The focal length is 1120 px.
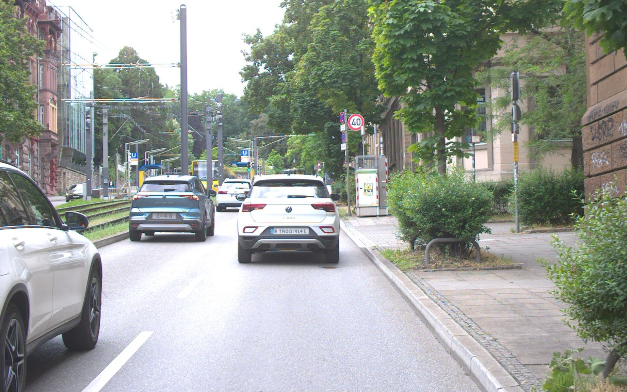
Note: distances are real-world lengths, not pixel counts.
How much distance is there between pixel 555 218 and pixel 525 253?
5.94 metres

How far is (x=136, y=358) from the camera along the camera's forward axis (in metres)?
9.37

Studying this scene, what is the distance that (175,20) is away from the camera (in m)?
51.0

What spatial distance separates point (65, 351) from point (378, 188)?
29.3 metres

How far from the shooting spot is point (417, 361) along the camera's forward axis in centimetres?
931

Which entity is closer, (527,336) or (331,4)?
(527,336)

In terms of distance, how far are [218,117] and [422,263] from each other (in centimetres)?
6198

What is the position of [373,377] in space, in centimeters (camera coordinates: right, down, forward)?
(47, 141, 853)

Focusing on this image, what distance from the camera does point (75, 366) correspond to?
895 cm

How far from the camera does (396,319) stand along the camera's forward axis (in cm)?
1177

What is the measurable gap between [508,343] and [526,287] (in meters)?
4.17

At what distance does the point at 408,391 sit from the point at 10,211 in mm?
3047

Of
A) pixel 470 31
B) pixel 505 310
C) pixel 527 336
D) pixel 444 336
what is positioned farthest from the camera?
pixel 470 31

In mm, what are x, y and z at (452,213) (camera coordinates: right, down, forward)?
(1978, 304, 15734)

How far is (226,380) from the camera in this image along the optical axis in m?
8.43

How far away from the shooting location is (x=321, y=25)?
41766 millimetres

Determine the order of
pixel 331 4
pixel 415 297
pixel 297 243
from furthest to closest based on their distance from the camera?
1. pixel 331 4
2. pixel 297 243
3. pixel 415 297

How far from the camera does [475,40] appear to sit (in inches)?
656

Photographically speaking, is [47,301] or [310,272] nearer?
[47,301]

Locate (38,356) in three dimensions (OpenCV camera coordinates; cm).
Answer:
(-188, 112, 770)

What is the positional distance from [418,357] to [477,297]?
3.14m

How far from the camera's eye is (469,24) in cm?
1672
